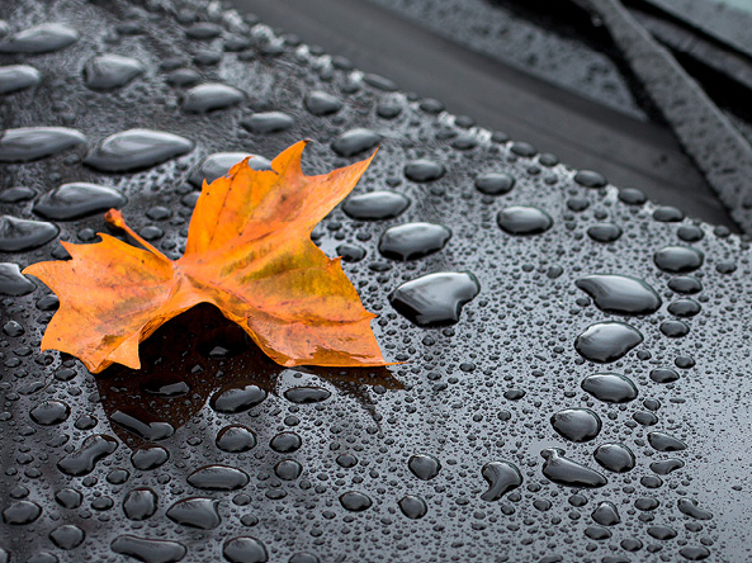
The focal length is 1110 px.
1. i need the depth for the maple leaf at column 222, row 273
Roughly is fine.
~20 cm
